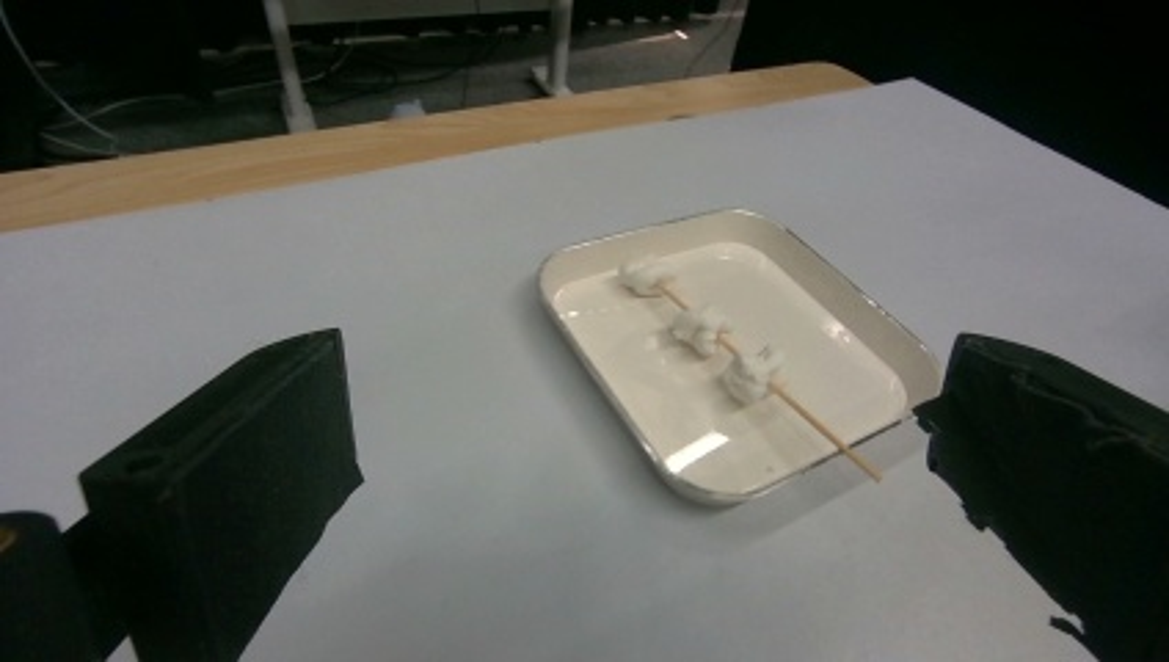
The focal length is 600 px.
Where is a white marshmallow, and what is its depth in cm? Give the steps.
Position in the image: (748, 376)
Endpoints: (733, 394), (774, 353)
Size in the image = √((774 − 733)² + (394 − 353)²) = 58 px
Real size ≈ 2.5 cm
Distance = focal length × real size / size in the image = 600 × 2.5 / 58 = 25.9 cm
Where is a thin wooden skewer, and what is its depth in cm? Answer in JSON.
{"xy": [663, 285], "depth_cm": 30.7}
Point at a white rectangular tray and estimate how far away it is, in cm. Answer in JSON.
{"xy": [723, 448], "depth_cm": 24.5}
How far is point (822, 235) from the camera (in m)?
0.364
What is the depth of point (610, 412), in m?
0.253
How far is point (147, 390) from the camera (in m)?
0.236
